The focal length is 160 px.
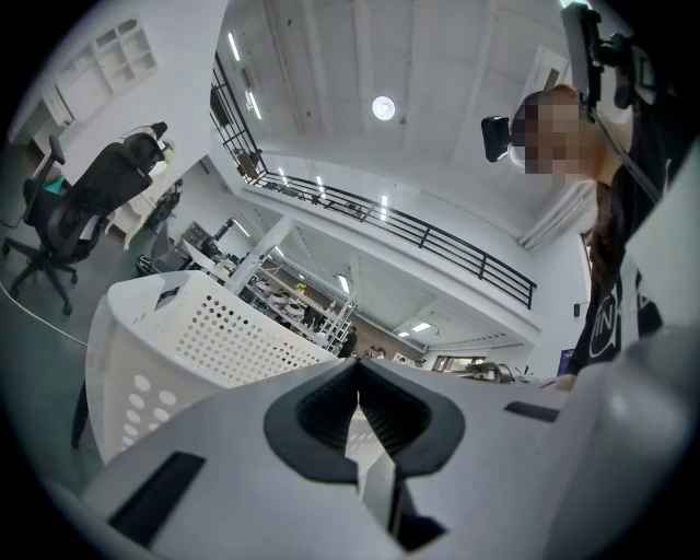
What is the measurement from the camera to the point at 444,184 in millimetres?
3610

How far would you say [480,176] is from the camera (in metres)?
3.239

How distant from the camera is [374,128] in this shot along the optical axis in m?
3.707

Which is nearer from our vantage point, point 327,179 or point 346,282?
point 346,282

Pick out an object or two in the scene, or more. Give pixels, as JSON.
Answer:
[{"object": "basket", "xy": [185, 327]}]

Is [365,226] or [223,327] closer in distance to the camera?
[223,327]

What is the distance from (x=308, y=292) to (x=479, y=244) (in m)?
6.148

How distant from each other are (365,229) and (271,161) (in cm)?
670.9

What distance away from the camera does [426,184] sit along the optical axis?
3.718m

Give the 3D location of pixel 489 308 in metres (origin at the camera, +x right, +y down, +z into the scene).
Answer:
(2.233, 0.496, 2.229)

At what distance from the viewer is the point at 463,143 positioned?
9.399 ft

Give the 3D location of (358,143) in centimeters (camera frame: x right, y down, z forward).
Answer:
(17.2, -415.3, 425.3)

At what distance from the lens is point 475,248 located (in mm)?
2777

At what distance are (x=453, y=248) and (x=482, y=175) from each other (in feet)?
8.028

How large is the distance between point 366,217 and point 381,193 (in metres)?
2.557

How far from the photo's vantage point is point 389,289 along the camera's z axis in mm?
4194

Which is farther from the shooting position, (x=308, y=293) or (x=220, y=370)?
(x=308, y=293)

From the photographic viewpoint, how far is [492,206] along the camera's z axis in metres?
3.232
